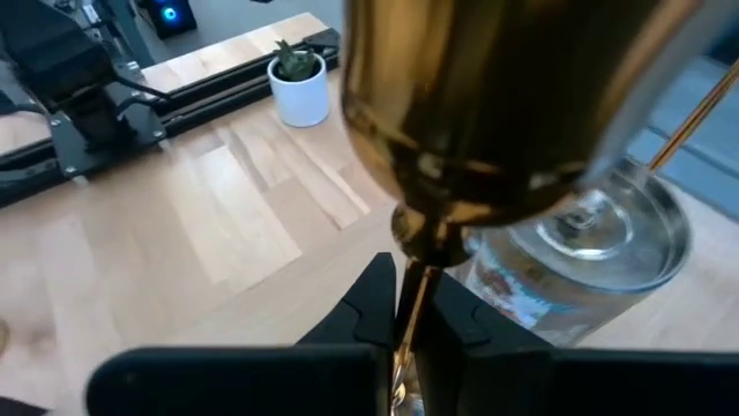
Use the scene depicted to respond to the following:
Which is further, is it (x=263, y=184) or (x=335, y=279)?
(x=263, y=184)

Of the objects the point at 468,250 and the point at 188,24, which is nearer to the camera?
the point at 468,250

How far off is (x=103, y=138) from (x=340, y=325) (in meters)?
0.535

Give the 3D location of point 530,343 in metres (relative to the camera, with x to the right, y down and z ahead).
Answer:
(0.026, 0.022, 0.059)

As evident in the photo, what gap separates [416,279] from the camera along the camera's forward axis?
78 millimetres

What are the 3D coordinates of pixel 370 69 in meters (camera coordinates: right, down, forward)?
(0.000, -0.022, 0.061)

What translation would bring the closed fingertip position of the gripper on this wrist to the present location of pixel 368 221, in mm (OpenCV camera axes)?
(-10, -8, 140)

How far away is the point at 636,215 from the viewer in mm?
145

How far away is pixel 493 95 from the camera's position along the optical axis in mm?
52

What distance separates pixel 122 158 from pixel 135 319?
0.231 m

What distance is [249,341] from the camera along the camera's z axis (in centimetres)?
20.5

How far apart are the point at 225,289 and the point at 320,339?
353 mm

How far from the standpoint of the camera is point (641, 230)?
0.141 metres

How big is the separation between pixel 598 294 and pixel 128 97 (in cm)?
55.0

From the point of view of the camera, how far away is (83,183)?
0.464 meters

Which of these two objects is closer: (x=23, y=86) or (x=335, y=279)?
(x=335, y=279)

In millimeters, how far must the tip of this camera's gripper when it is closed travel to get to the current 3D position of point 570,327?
95

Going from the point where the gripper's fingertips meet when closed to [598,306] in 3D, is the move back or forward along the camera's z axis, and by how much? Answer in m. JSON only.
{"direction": "forward", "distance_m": 0.030}

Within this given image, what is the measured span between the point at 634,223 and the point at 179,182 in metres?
0.469

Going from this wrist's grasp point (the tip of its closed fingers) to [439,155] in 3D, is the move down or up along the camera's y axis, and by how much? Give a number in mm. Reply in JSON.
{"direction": "up", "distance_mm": 27}

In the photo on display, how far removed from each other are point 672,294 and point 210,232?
0.410 meters

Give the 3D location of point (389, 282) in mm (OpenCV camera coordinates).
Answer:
(5, 17, 84)

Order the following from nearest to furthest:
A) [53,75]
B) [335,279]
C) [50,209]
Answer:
[335,279]
[53,75]
[50,209]

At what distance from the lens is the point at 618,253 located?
0.138m

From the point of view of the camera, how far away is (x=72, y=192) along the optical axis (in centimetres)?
45.7

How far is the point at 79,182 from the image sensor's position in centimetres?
46.2

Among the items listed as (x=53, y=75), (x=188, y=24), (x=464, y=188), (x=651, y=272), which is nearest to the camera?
(x=464, y=188)
